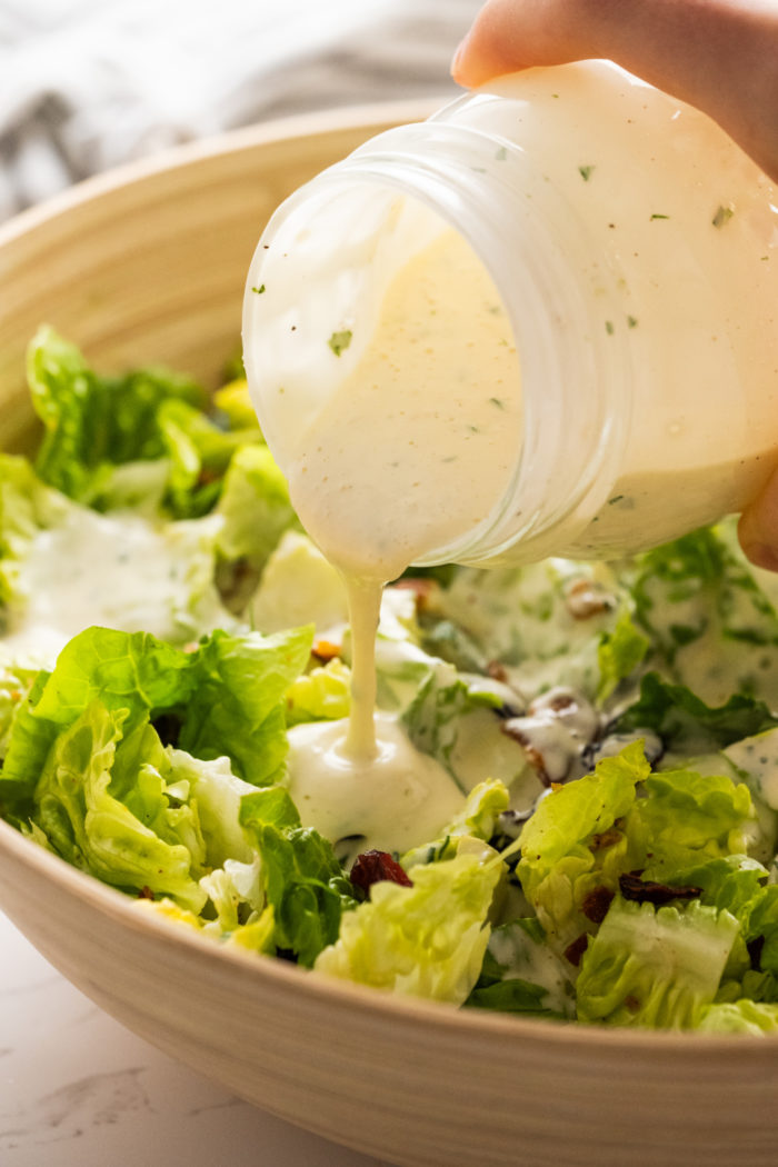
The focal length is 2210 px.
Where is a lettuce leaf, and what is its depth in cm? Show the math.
Location: (582, 844)
Edge pixels: (542, 926), (631, 744)
Apparent size = √((631 − 542)² + (926 − 744)²) = 203 px
True size ≈ 3.7 cm
Distance = focal length × true size / apparent size = 2210 × 3.7 / 203 = 40.3 cm
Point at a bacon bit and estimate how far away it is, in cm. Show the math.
Location: (654, 890)
Edge pixels: (618, 885), (701, 894)
Apparent size = √((701 − 618)² + (894 − 885)²) = 83 px
True size ≈ 1.5 cm
Distance = focal length × true size / apparent size = 2210 × 1.5 / 83 = 39.9 cm
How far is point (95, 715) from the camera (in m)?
0.405
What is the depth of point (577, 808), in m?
0.400
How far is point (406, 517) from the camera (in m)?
0.396
